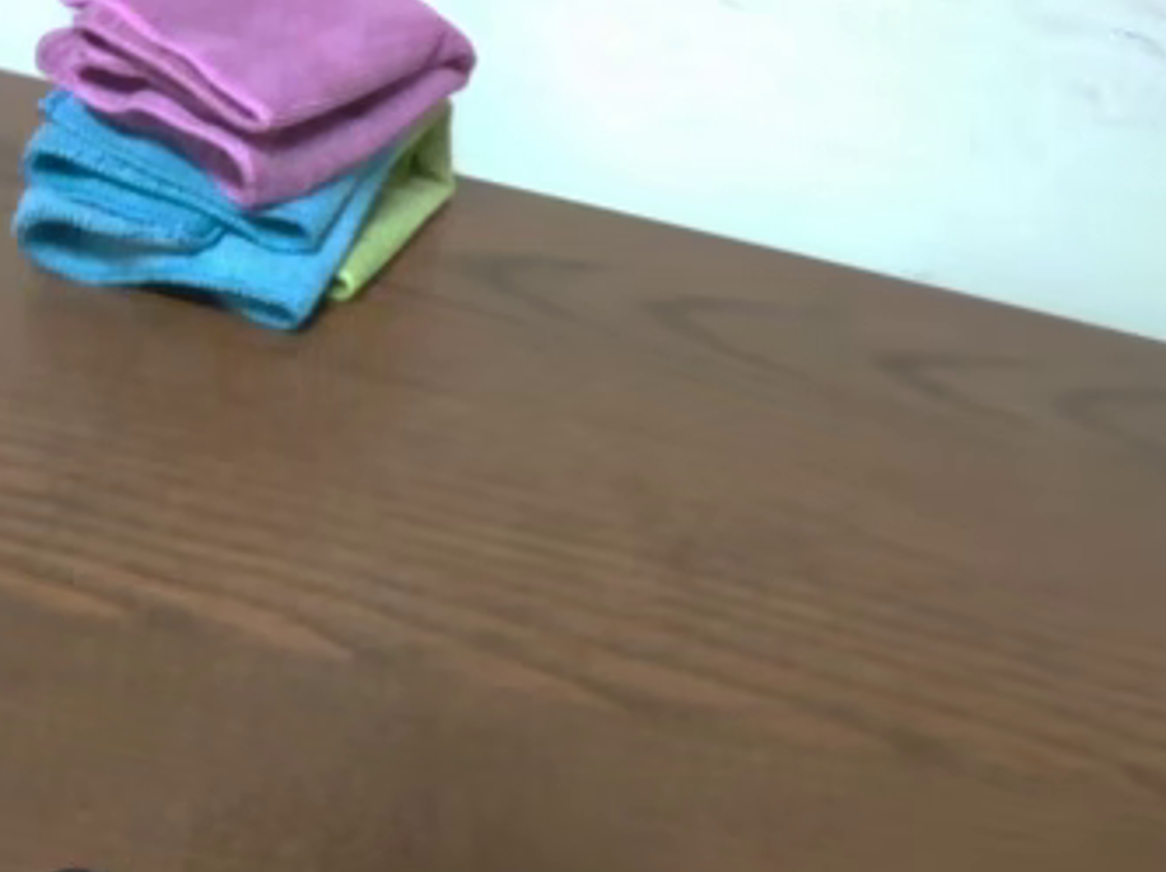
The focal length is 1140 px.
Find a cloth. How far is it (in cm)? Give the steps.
Position in the image: (148, 232)
Opposite edges: (15, 213), (365, 217)
Span in pixels = sqrt((365 - 15)^2 + (217 - 213)^2) = 350 px
True span: about 12.7 cm
Distance from the camera = focal length * true span / span in pixels = 1140 * 12.7 / 350 = 41.4 cm
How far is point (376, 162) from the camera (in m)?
0.476
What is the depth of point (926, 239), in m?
0.631
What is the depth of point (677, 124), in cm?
59.7
